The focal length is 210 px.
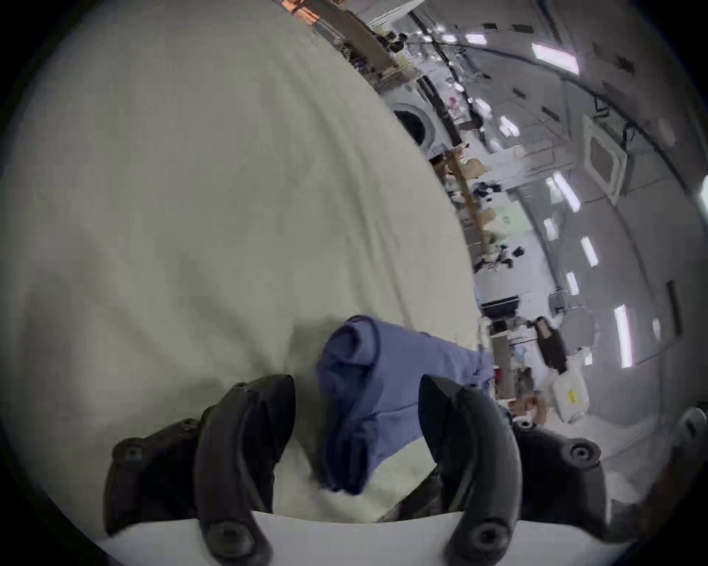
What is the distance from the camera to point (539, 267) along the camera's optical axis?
392.6 cm

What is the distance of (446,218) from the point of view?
0.75 metres

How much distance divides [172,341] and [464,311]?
66.9cm

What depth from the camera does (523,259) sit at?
160.16 inches

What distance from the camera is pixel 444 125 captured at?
104.1cm

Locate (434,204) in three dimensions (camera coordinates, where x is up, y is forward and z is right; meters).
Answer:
(0.247, 0.597, 0.249)

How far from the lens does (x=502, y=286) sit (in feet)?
13.74

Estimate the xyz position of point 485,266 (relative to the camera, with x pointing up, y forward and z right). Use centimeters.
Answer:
(36.5, 390.6, 279.5)

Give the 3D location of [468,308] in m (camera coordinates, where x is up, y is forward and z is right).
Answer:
(-0.086, 0.668, 0.402)

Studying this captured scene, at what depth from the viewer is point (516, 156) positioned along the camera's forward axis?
14.433 feet

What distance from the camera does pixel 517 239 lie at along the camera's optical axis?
4161 mm

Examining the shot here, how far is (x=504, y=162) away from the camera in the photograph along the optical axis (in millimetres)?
4663

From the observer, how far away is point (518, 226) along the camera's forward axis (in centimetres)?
397.1
